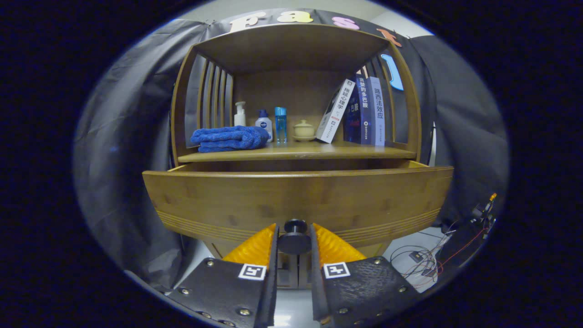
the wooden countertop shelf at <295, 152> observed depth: 0.257 m
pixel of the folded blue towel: <229, 138>
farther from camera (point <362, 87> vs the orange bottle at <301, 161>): Not in this picture
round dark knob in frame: Yes
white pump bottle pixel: <240, 114>
